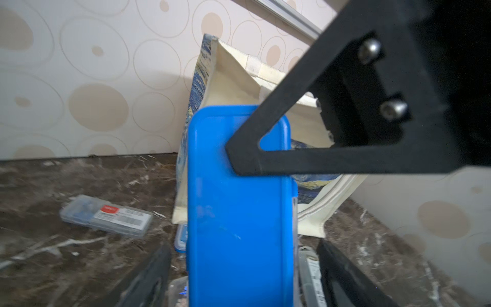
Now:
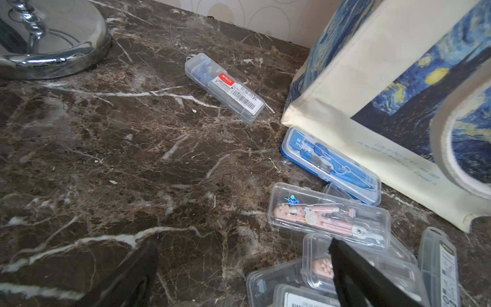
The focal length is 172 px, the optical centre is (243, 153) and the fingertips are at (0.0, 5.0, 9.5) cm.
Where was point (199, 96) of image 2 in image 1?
[81, 235]
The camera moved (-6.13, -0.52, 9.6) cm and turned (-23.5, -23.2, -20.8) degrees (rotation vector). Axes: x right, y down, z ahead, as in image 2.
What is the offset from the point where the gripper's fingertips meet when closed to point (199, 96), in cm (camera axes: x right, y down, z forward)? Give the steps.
Match in image 1: (81, 235)
Lens distortion: small, but non-square pixels can throw off triangulation
Estimated depth ≈ 24.9 cm
Right of the camera ≈ -6.4 cm
Down from the camera ≈ -7.7 cm
From the fingertips = (right, down, depth) − fingertips = (-6.4, -7.7, 24.9) − (0.0, 5.0, 9.5) = (-6.4, -12.7, 15.4) cm
Between the fingers? no
